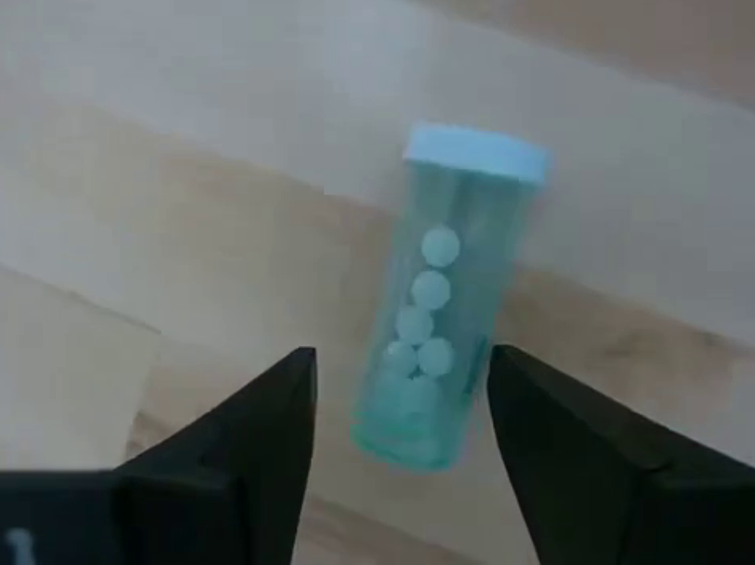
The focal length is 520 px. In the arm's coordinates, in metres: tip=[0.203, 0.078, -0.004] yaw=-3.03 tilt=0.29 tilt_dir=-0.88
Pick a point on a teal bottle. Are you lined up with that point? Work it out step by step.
Teal bottle: at (447, 302)
Going straight down, the gripper lands at: (406, 364)
Gap right in the image ≈ 0.009 m
Gap up in the image ≈ 0.014 m
Image right, in the arm's axes = (cos(yaw), sin(yaw)) = (cos(-3.03), sin(-3.03)) = (-0.994, -0.111)
Image up, in the arm's axes = (-sin(yaw), cos(yaw)) = (0.111, -0.994)
Move = gap right × image right + gap up × image up = 0.009 × (-0.994, -0.111) + 0.014 × (0.111, -0.994) = (-0.007, -0.015) m
Goal = tip + move = (0.203, 0.078) + (-0.007, -0.015) = (0.196, 0.063) m
Length of the move = √((-0.007)² + (-0.015)²) = 0.017 m
Lined up (within 0.02 m)? 0.017 < 0.02, so yes
